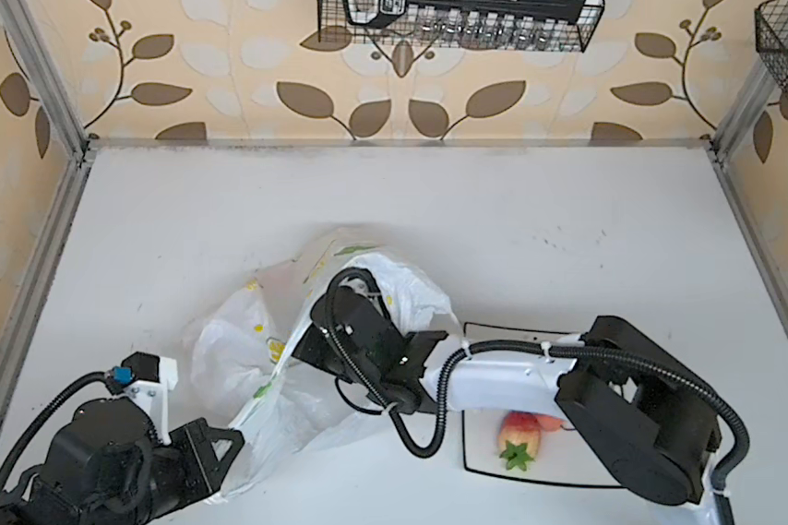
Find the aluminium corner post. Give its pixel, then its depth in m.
(750, 102), 1.172 m
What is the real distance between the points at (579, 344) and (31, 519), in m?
0.45
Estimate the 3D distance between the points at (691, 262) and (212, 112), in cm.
84.0
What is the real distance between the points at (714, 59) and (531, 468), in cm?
73.1
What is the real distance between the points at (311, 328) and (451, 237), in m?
0.41
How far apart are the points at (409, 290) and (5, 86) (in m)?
0.72
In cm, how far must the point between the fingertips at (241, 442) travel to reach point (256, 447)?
4.8
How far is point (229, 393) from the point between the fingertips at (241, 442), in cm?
10.1
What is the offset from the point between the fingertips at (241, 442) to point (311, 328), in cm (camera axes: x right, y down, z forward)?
6.9, -10.9, 4.6
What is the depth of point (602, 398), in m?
0.51
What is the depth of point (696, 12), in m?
1.06
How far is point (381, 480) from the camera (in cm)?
85.0
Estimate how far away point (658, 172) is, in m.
1.19
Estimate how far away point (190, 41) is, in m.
1.10
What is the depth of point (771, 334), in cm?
99.5
